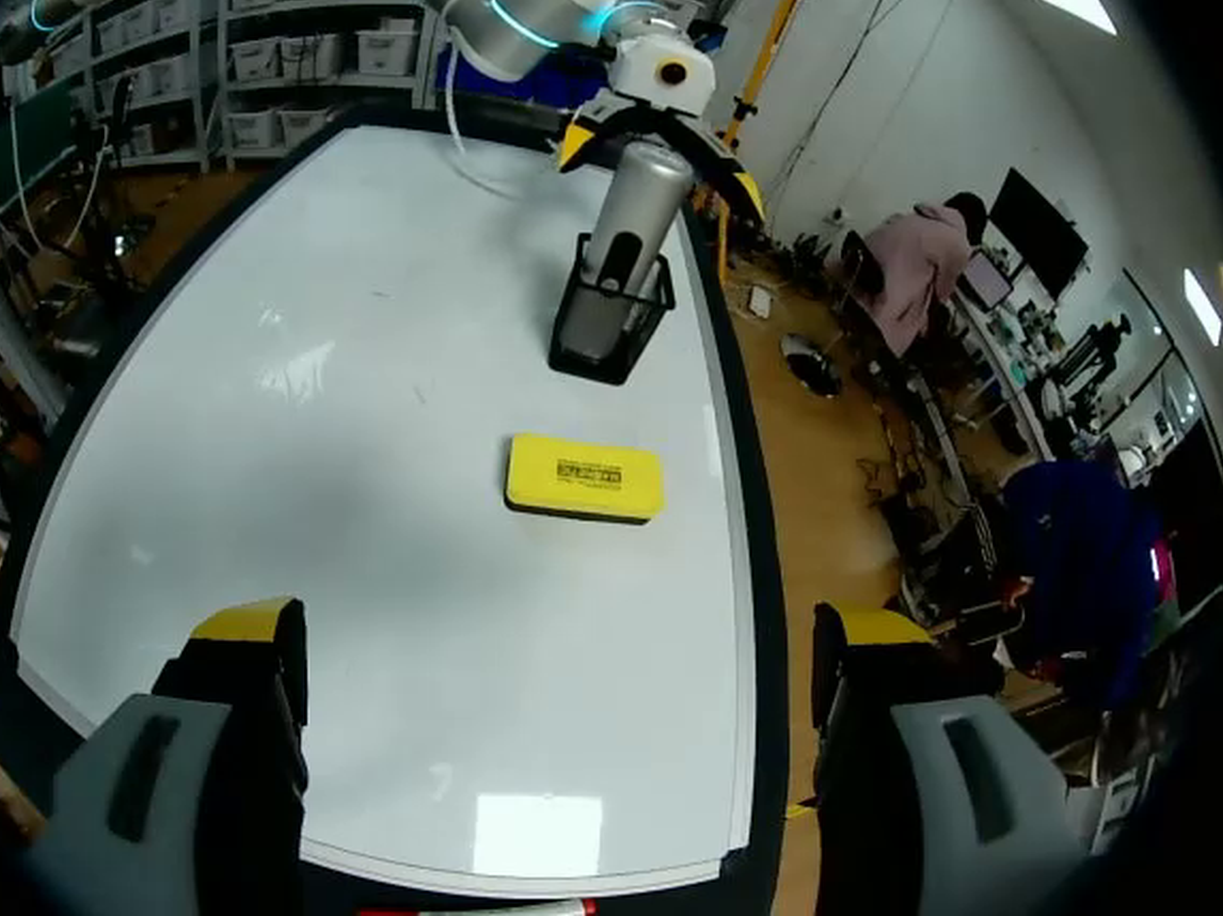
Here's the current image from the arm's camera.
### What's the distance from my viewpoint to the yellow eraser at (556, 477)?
29.8 cm

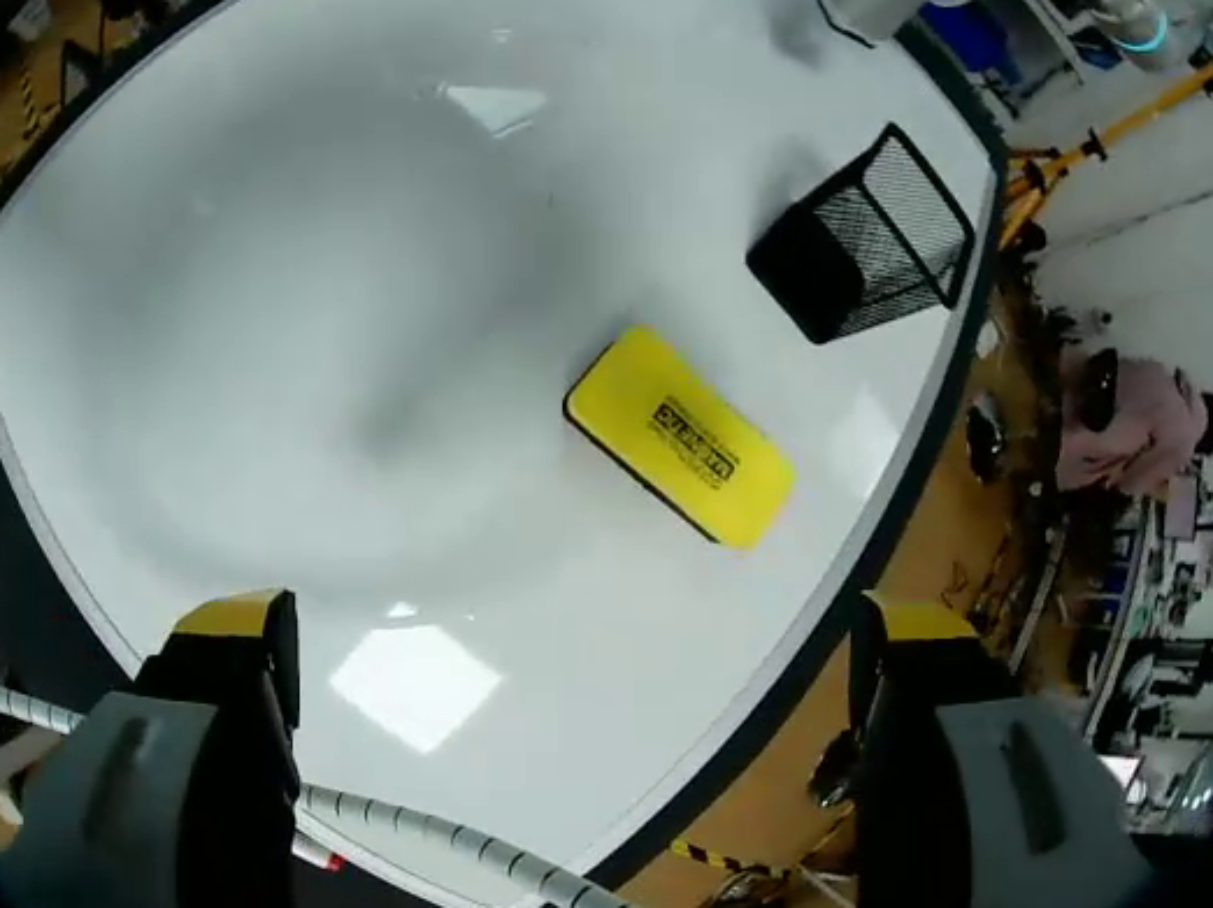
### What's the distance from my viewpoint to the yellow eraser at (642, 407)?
20.2 cm

